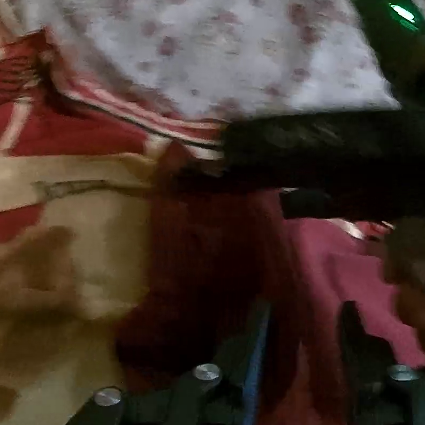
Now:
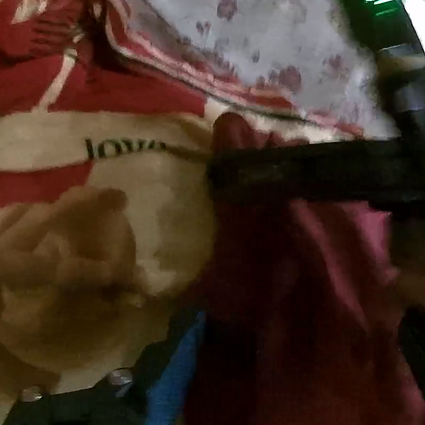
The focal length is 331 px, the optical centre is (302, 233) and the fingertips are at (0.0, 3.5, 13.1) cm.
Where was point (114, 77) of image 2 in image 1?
[62, 121]
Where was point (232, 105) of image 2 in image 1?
[174, 139]
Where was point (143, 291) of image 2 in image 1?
[86, 317]
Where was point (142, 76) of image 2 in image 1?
[88, 118]
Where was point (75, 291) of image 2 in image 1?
[28, 319]
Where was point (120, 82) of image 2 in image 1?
[68, 125]
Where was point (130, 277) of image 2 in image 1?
[75, 305]
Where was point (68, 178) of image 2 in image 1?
[23, 218]
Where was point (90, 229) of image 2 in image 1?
[41, 264]
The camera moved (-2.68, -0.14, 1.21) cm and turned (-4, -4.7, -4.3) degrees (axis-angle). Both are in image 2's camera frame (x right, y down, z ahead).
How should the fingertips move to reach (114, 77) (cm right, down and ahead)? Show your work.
Match in image 1: (62, 121)
Lens distortion: too large to triangulate
Estimated depth ≈ 20.8 cm
Right of the camera ≈ -14.8 cm
Down from the camera ≈ -12.3 cm
Offset = (right, down, depth) - fingertips = (-14.8, -12.3, 20.8) - (0.0, 3.5, 13.1) = (-14.8, -15.8, 7.7) cm
Between the fingers? no
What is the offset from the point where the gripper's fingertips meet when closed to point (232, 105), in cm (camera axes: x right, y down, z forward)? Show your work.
Match in image 1: (174, 139)
Lens distortion: too large to triangulate
Estimated depth ≈ 27.4 cm
Right of the camera ≈ -6.3 cm
Down from the camera ≈ -11.4 cm
Offset = (right, down, depth) - fingertips = (-6.3, -11.4, 27.4) - (0.0, 3.5, 13.1) = (-6.3, -14.9, 14.3) cm
Between the fingers? no
